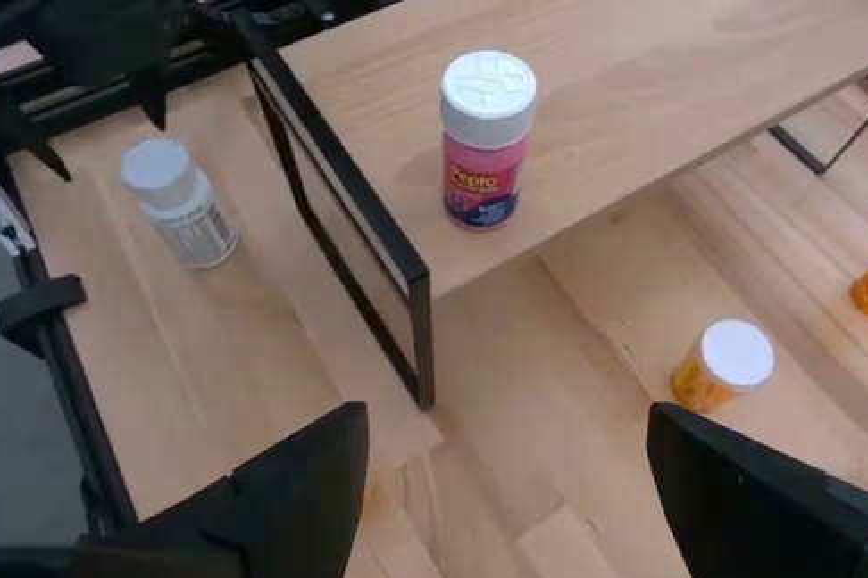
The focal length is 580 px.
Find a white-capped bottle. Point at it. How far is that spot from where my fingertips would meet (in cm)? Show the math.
Where the fingertips would meet: pixel (515, 424), depth ≈ 10.9 cm
White-capped bottle: pixel (168, 184), depth ≈ 37.4 cm
Ahead = object depth − fingertip depth = 37.4 − 10.9 = 26.5 cm
Right of the fingertips ≈ -19.9 cm
Down from the fingertips ≈ -11.0 cm
Distance = √(ahead² + right² + down²) = √(26.5² + (-19.9)² + (-11.0)²) = 34.9 cm
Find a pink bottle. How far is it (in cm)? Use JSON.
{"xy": [490, 79], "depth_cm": 23.3}
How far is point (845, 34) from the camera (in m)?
0.363
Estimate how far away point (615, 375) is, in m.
0.418
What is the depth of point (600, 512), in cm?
37.6
